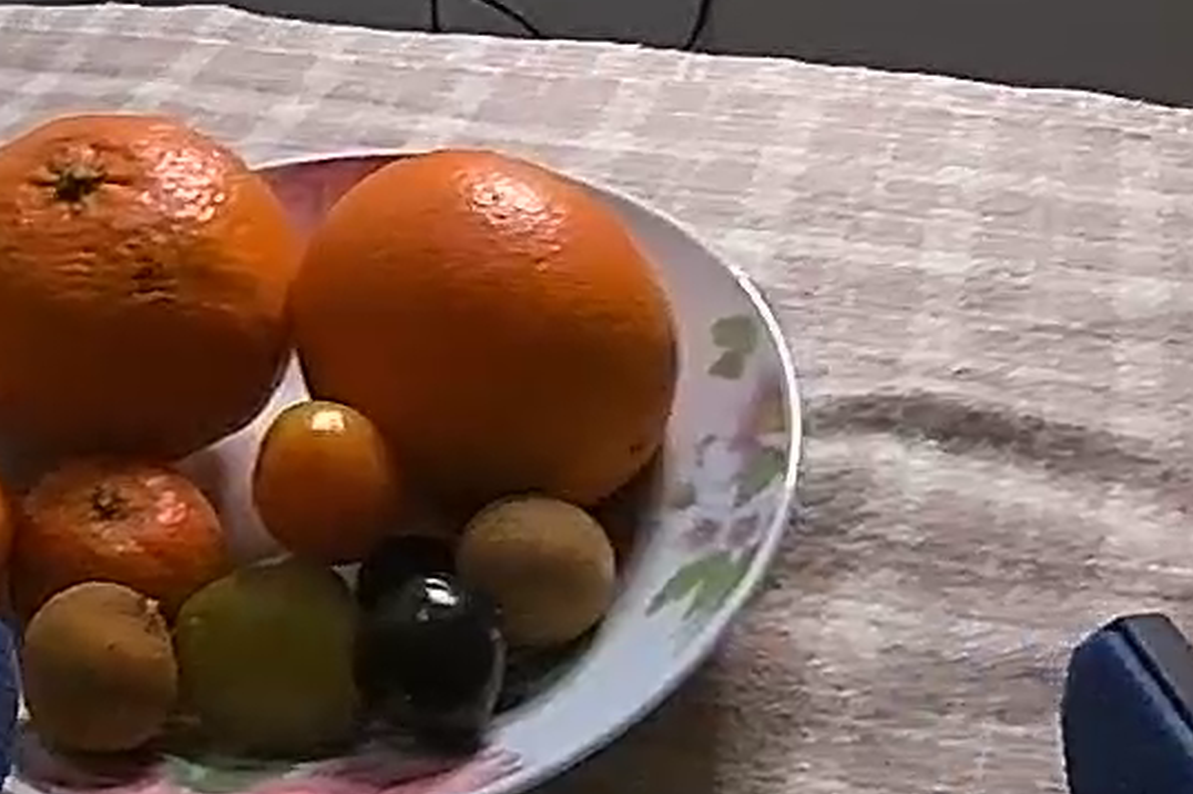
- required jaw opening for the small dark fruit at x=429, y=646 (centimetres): 2
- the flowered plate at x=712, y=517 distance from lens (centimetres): 23
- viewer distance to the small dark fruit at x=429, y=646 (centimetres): 20
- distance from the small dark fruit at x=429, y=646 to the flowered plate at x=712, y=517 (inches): 2
